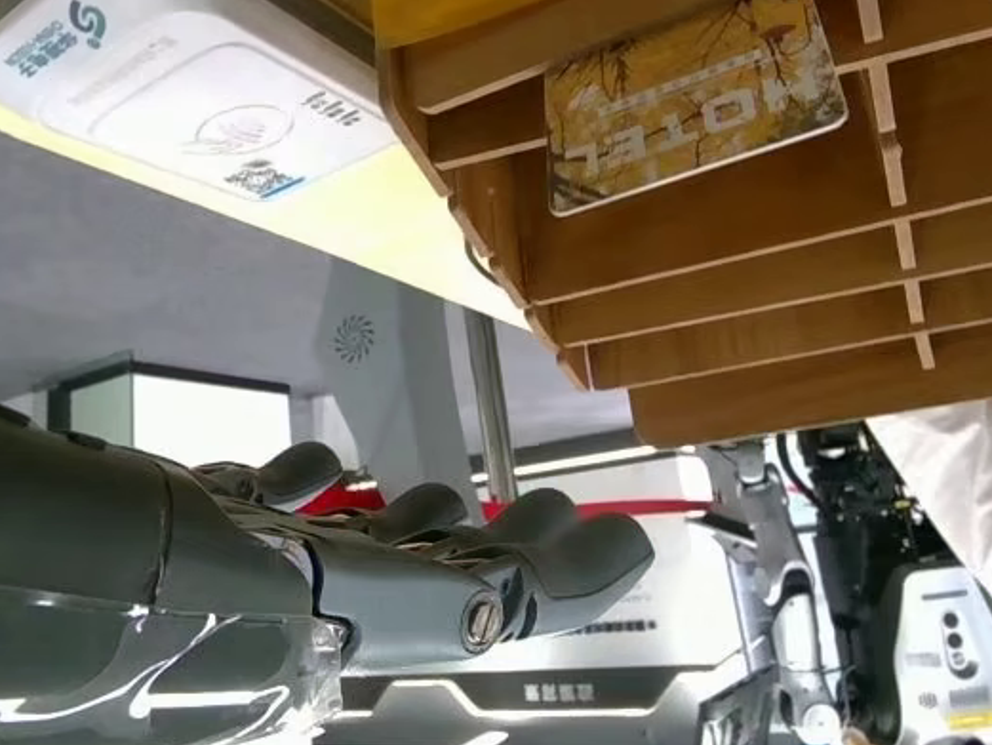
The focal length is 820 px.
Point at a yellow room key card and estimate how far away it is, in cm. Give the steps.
Location: (697, 94)
Edges: (549, 139), (827, 46)
Span in pixels = √((827 - 549)² + (139 - 46)²) = 293 px
Physical span ≈ 5.2 cm
Depth = focal length × physical span / span in pixels = 820 × 5.2 / 293 = 14.6 cm
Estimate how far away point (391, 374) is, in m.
1.500
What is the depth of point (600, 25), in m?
0.168
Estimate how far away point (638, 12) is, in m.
0.165
